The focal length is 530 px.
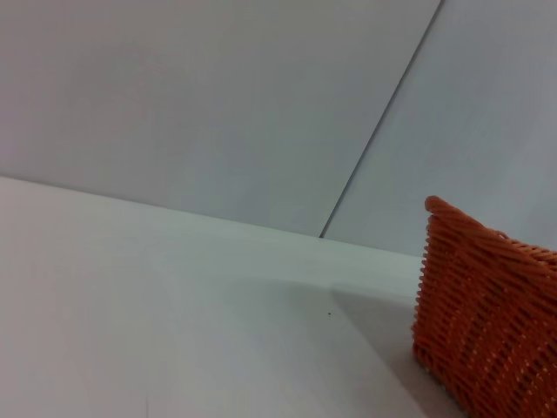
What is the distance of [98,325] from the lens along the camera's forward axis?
0.302m

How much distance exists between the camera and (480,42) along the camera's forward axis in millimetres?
534

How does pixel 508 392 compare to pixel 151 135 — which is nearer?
pixel 508 392

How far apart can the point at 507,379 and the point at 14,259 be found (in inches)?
12.06

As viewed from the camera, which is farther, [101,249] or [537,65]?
[537,65]

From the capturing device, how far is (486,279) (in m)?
0.328

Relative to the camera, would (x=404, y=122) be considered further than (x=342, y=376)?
Yes

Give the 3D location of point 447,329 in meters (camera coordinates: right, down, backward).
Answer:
(0.118, 0.080, -0.360)

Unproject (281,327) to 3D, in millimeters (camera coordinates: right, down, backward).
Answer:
(6, 83, -379)

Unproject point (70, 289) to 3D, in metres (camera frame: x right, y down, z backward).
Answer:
(-0.122, 0.047, -0.322)

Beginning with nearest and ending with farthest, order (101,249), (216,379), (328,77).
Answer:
1. (216,379)
2. (101,249)
3. (328,77)

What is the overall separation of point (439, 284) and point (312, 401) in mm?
122

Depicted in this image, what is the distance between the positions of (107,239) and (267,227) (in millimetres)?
192

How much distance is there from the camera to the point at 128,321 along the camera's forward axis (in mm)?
316

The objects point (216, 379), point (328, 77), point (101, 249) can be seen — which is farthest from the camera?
point (328, 77)

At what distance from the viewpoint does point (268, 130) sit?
484mm

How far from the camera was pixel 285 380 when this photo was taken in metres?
0.325

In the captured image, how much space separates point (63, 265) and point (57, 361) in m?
0.092

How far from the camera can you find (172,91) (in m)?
0.431

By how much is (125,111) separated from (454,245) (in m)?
0.268

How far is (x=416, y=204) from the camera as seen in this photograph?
2.011ft

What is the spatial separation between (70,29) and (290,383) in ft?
0.938

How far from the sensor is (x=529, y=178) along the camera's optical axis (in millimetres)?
672
